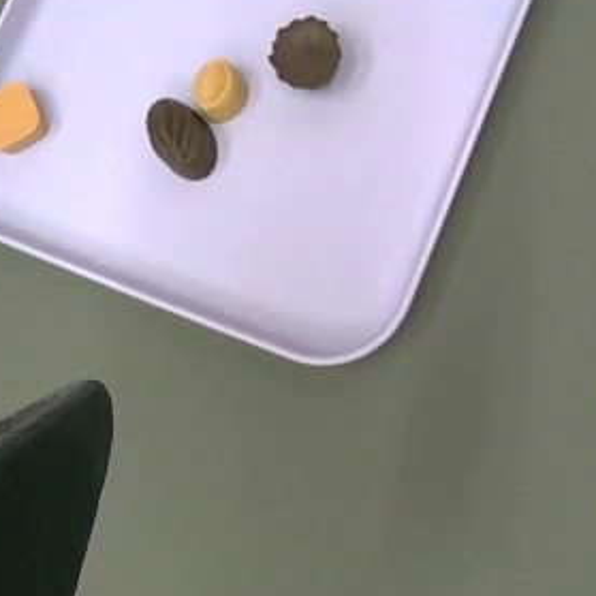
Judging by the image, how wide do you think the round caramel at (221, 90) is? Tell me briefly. Around 2.2 centimeters, I'd say.
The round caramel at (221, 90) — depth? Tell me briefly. It's 34.4 centimeters away.
